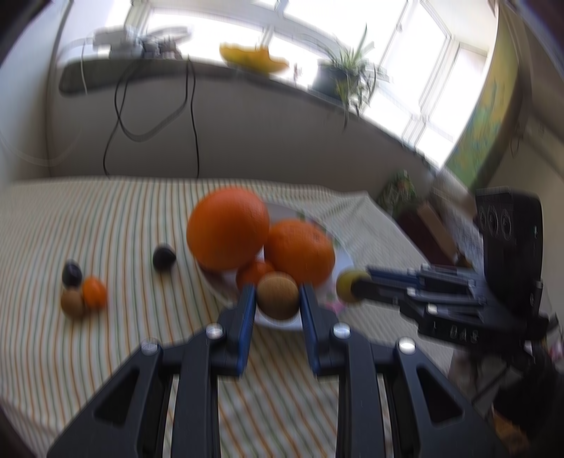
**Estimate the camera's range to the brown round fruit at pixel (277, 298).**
10.7 cm.

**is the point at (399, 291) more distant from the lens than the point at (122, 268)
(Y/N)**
N.

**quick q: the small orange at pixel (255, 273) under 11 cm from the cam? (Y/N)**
N.

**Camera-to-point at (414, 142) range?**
170.4 cm.

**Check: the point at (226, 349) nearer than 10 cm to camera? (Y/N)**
Y.

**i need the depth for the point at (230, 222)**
15.1 cm.

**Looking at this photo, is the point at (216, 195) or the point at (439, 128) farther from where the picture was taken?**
The point at (439, 128).

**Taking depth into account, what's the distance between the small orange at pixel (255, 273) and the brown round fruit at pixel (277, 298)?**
7.2 cm.

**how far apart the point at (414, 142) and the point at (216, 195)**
226.7 cm.

